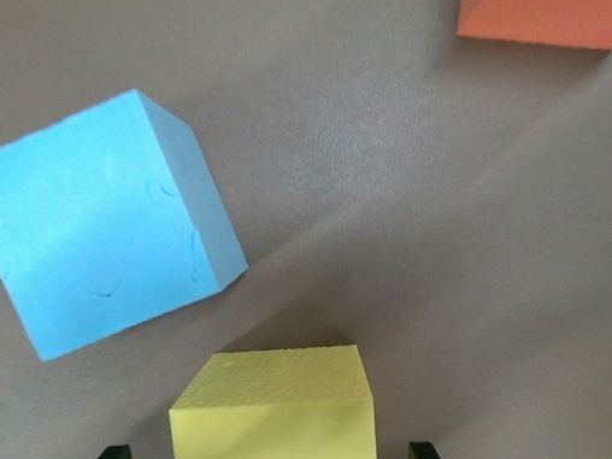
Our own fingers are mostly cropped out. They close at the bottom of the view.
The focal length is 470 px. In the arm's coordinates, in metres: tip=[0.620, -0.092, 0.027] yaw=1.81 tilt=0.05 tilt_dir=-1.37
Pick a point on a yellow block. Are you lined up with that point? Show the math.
Yellow block: pixel (275, 449)
Going straight down, the gripper lands at: (271, 452)
Gap right in the image: about 0.004 m
Gap up in the image: about 0.013 m
Image right, in the arm's axes = (cos(yaw), sin(yaw)) = (cos(1.81), sin(1.81)) = (-0.237, 0.972)
Image up, in the arm's axes = (-sin(yaw), cos(yaw)) = (-0.972, -0.237)
Move = gap right * image right + gap up * image up = 0.004 * (-0.237, 0.972) + 0.013 * (-0.972, -0.237) = (-0.014, 0.001) m
Target = tip + move = (0.620, -0.092) + (-0.014, 0.001) = (0.606, -0.091) m
Length of the move = sqrt((-0.014)^2 + 0.001^2) = 0.014 m
Lined up (within 0.02 m)? 0.014 < 0.02, so yes
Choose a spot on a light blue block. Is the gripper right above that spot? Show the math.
Light blue block: pixel (94, 222)
Going straight down, the gripper lands at: (271, 452)
Gap right in the image: about -0.046 m
Gap up in the image: about 0.080 m
Image right, in the arm's axes = (cos(yaw), sin(yaw)) = (cos(1.81), sin(1.81)) = (-0.237, 0.972)
Image up, in the arm's axes = (-sin(yaw), cos(yaw)) = (-0.972, -0.237)
Move = gap right * image right + gap up * image up = -0.046 * (-0.237, 0.972) + 0.080 * (-0.972, -0.237) = (-0.067, -0.064) m
Target = tip + move = (0.620, -0.092) + (-0.067, -0.064) = (0.553, -0.156) m
Length of the move = sqrt((-0.067)^2 + (-0.064)^2) = 0.093 m
Lined up (within 0.02 m)? 0.093 >= 0.02, so no
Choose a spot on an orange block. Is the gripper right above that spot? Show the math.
Orange block: pixel (564, 16)
Going straight down, the gripper lands at: (271, 452)
Gap right in the image: about 0.093 m
Gap up in the image: about 0.142 m
Image right, in the arm's axes = (cos(yaw), sin(yaw)) = (cos(1.81), sin(1.81)) = (-0.237, 0.972)
Image up, in the arm's axes = (-sin(yaw), cos(yaw)) = (-0.972, -0.237)
Move = gap right * image right + gap up * image up = 0.093 * (-0.237, 0.972) + 0.142 * (-0.972, -0.237) = (-0.160, 0.057) m
Target = tip + move = (0.620, -0.092) + (-0.160, 0.057) = (0.460, -0.035) m
Length of the move = sqrt((-0.160)^2 + 0.057^2) = 0.170 m
Lined up (within 0.02 m)? 0.170 >= 0.02, so no
